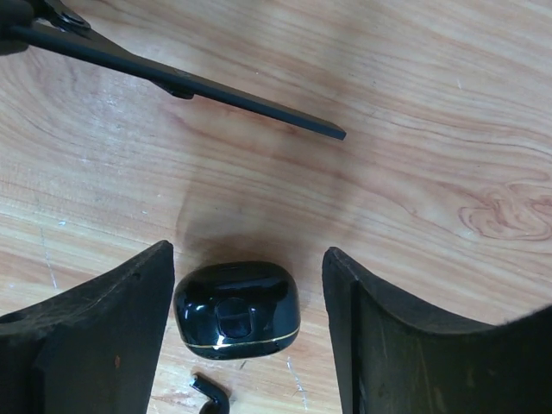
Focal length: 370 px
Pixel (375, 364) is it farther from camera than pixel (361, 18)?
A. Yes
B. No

B. No

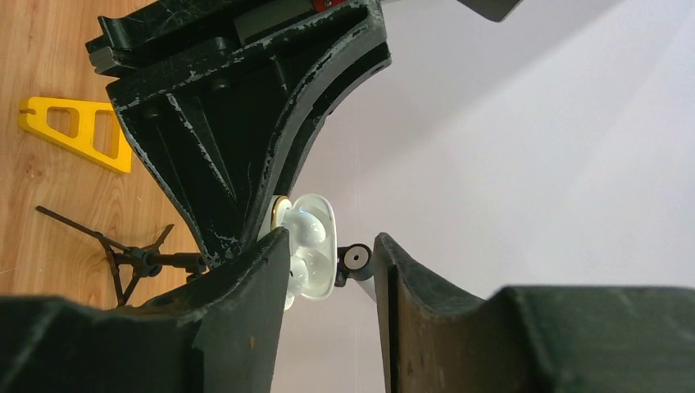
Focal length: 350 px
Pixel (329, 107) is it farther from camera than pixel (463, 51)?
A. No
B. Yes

A. No

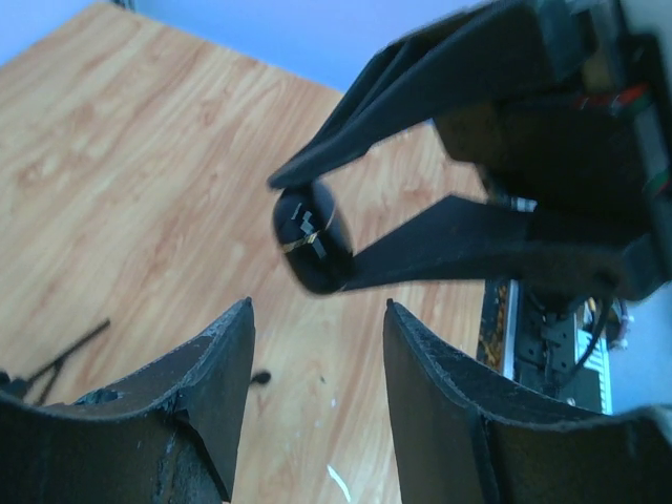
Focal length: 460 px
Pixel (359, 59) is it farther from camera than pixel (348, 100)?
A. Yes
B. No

A. Yes

